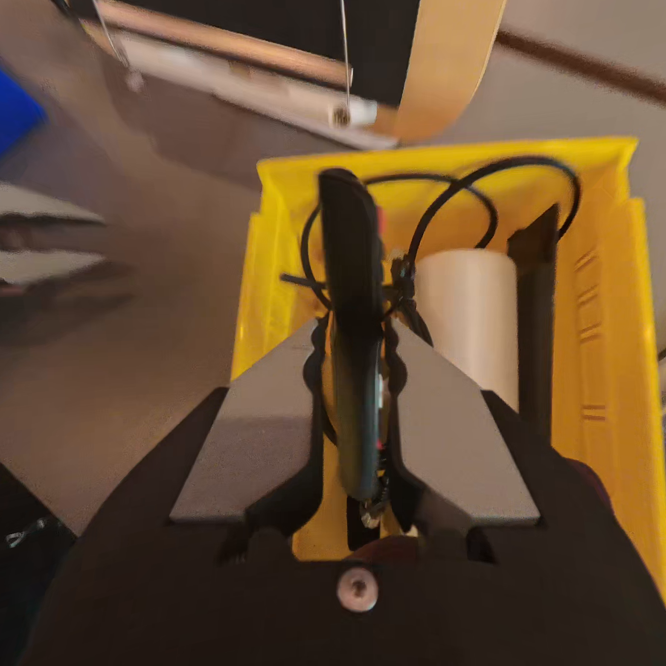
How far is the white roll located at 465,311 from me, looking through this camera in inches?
8.0 inches

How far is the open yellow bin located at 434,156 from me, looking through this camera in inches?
7.9 inches

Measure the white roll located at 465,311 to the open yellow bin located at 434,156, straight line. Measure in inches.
3.6 inches

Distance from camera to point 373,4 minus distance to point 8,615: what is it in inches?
-5.9 inches

